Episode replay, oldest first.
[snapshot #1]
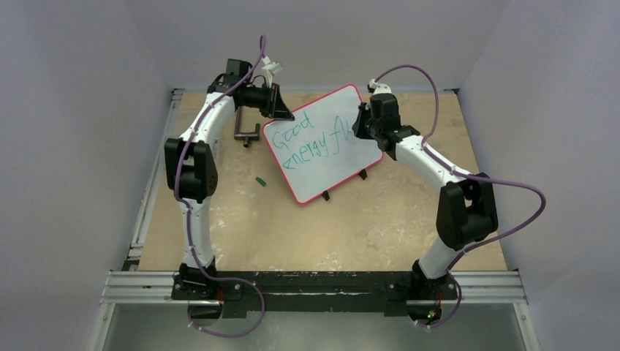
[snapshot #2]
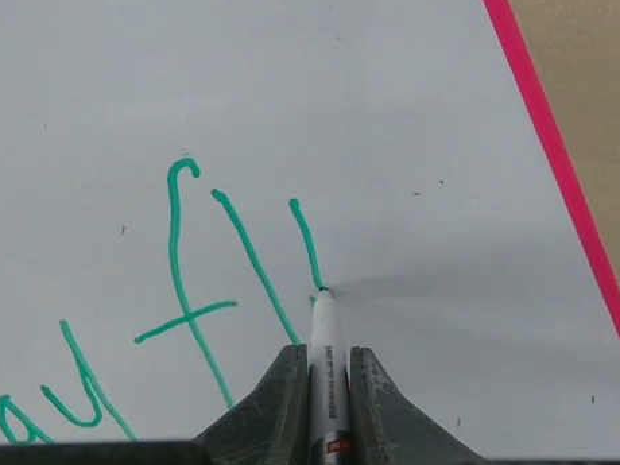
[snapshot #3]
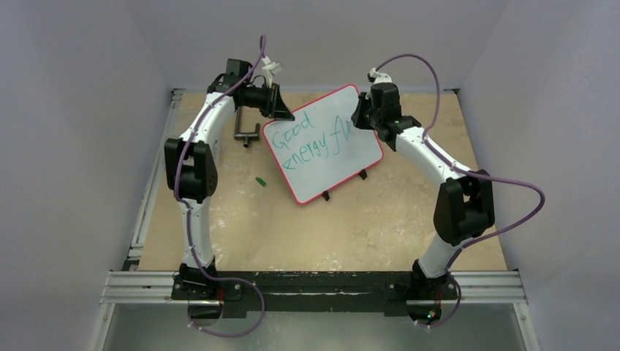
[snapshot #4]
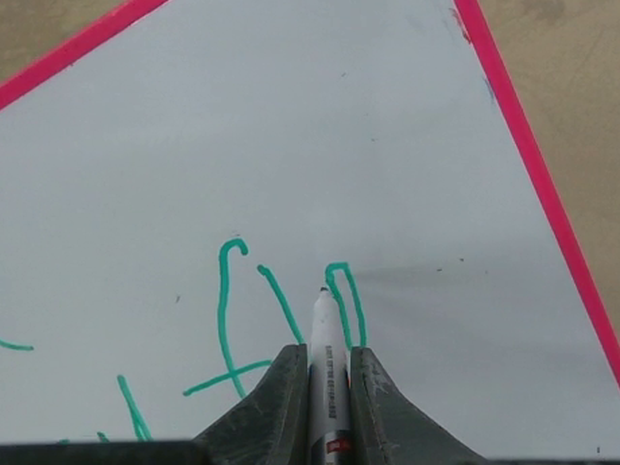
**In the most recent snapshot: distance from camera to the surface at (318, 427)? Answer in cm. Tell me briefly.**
The surface at (318, 427) is at a depth of 10.8 cm.

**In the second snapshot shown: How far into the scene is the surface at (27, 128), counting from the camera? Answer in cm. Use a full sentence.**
From the lens, the surface at (27, 128) is about 16.8 cm away.

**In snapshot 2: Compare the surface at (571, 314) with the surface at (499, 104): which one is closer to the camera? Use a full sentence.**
Weighing the surface at (571, 314) against the surface at (499, 104) for camera distance, the nearer is the surface at (499, 104).

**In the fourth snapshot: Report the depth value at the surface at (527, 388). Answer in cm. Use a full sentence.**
By my estimate, the surface at (527, 388) is 21.5 cm from the camera.

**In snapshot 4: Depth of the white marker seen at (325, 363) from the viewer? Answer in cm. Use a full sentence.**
In camera coordinates, the white marker seen at (325, 363) has a depth of 13.0 cm.

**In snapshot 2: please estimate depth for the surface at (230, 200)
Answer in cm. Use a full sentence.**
The camera is separated from the surface at (230, 200) by 17.7 cm.

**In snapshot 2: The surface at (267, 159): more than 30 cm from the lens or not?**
No

